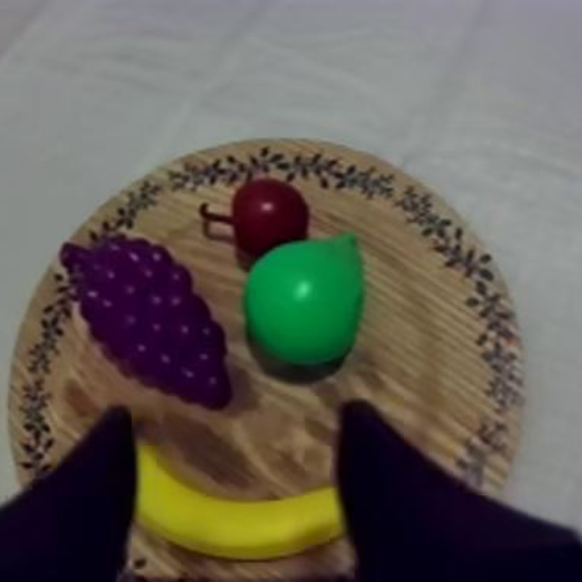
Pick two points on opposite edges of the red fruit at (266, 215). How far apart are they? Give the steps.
True size ≈ 4.7 cm
Edges: (234, 231), (303, 197)
Size in pixels = √((303 - 234)² + (231 - 197)²) = 77 px
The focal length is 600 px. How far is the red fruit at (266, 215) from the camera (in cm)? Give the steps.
Distance = focal length × true size / size in pixels = 600 × 4.7 / 77 = 36.6 cm
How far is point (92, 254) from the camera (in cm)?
36.6
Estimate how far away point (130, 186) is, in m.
0.43
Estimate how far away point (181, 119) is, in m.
0.46
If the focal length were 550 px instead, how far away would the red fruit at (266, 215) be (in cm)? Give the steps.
Distance = focal length × true size / size in pixels = 550 × 4.7 / 77 = 33.6 cm
